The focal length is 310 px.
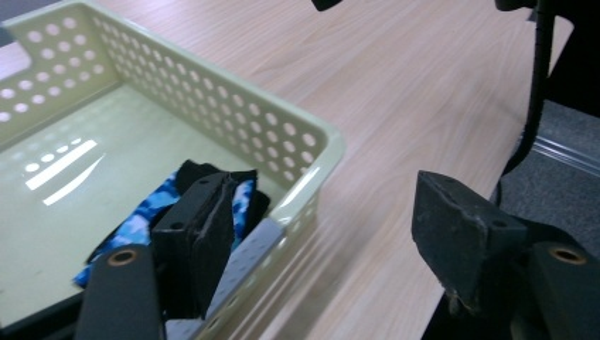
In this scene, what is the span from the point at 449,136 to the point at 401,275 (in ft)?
0.491

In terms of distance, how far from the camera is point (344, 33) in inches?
15.83

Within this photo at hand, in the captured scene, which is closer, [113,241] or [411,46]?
[113,241]

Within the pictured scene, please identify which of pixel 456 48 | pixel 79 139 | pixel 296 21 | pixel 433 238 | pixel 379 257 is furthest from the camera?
pixel 296 21

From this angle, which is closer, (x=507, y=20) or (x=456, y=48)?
(x=456, y=48)

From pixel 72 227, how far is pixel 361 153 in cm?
23.5

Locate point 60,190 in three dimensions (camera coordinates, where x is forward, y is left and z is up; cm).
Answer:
(24.6, 19.4, -1.6)

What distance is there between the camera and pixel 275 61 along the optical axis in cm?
36.0

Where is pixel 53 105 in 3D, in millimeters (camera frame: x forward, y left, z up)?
(293, 237, 62)

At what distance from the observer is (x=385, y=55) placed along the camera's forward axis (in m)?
0.371

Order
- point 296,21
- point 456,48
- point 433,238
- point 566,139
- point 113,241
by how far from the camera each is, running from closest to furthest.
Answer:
1. point 433,238
2. point 113,241
3. point 456,48
4. point 296,21
5. point 566,139

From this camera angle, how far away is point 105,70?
12.34 inches

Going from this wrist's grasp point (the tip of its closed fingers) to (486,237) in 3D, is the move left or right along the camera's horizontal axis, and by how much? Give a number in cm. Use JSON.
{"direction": "right", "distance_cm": 3.1}

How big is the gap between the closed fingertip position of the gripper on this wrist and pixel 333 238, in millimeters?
120

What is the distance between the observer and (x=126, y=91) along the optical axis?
12.65 inches

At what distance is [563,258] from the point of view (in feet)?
0.203

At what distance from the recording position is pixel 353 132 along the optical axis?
0.955ft

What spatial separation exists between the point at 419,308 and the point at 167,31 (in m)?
0.420

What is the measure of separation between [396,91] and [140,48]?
0.820 feet

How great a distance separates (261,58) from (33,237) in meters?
0.273

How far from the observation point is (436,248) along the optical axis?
8.5 cm

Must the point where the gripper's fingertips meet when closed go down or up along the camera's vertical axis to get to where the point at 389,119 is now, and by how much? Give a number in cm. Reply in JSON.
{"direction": "up", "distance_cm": 5.7}

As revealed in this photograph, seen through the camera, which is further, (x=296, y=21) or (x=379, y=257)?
(x=296, y=21)

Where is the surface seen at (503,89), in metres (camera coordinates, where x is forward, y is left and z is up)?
(0.334, -0.222, 0.088)

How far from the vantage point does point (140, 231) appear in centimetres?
19.6

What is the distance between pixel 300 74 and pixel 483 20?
0.291m

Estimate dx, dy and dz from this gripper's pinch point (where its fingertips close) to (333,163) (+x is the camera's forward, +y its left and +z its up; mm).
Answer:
(47, -8, 11)
